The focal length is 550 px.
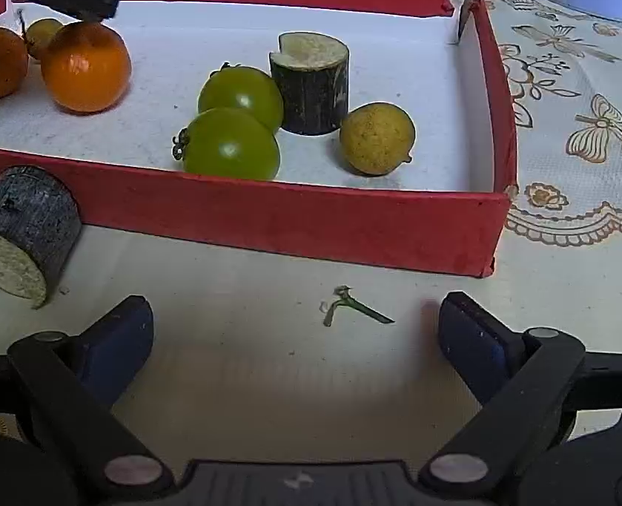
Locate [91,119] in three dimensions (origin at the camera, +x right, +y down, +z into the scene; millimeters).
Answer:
(-107, -63, 249)

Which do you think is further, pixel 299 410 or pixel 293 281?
pixel 293 281

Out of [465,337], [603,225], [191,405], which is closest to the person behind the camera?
[465,337]

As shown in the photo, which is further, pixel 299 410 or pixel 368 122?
pixel 368 122

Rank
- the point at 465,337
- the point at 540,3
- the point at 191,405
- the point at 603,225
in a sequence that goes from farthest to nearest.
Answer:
the point at 540,3 > the point at 603,225 > the point at 191,405 > the point at 465,337

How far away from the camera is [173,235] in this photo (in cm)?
19.2

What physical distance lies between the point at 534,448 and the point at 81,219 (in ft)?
0.546

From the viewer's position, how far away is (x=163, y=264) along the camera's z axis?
18.5cm

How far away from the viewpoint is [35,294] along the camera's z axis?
16.4cm

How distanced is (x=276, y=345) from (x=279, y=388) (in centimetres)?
1.5

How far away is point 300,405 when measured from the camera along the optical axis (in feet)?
0.489

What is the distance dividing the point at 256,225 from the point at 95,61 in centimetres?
13.0

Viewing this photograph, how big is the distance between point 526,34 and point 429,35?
0.087 m

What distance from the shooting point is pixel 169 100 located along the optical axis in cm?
26.1

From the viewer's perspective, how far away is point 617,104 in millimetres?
270

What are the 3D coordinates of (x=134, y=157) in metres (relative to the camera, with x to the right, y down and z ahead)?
(-0.076, -0.040, 0.228)

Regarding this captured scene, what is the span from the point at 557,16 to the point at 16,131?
38.4cm

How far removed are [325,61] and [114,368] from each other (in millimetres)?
162

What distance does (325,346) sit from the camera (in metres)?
0.164

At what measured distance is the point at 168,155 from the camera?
0.755 ft

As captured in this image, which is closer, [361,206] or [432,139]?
[361,206]

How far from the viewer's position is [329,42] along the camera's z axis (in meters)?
0.235

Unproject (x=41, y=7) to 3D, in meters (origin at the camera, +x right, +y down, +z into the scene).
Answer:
(-0.190, -0.166, 0.328)
